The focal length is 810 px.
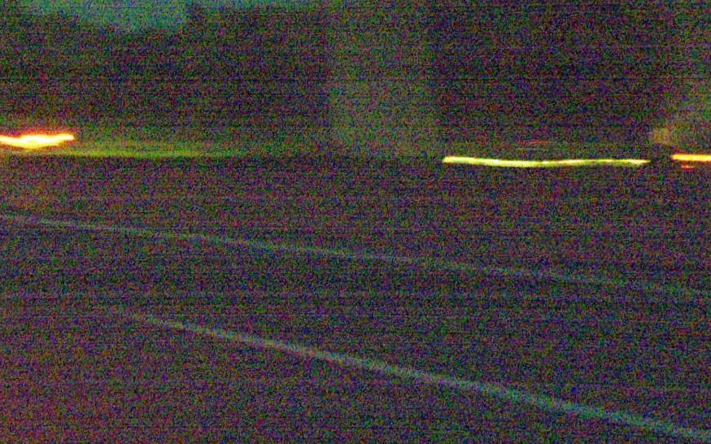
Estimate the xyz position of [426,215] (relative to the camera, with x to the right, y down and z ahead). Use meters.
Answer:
(0.87, -0.09, 10.52)

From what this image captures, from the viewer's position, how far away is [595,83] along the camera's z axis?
33526 mm

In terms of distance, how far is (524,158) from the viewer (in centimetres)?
1160

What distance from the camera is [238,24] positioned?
44.9 m

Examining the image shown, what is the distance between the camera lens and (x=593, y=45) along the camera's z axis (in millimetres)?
33112

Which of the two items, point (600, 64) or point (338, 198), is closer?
point (338, 198)

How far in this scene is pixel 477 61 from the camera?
42.6m

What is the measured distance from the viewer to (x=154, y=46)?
59.2m

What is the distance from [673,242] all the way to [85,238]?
7.30m

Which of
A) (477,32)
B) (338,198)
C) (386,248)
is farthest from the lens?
(477,32)

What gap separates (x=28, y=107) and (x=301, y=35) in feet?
87.9

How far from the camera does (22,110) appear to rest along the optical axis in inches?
2257

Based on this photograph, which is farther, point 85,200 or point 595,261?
point 85,200

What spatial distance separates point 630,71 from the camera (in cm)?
3272

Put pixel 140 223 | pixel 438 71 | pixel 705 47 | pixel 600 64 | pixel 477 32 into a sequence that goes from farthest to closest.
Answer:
pixel 477 32 > pixel 438 71 > pixel 600 64 > pixel 705 47 > pixel 140 223

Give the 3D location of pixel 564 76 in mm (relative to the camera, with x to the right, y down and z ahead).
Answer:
(8552, -5951, 34830)

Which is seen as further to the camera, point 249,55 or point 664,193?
point 249,55

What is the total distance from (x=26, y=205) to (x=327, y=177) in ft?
23.2

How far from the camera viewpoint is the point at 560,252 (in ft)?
31.2

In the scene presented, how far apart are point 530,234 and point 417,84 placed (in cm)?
2906

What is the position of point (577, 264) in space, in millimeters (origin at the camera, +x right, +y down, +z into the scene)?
(2287, 406, 9060)

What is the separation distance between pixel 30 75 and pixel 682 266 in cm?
5417

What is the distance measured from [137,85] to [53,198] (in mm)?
36012
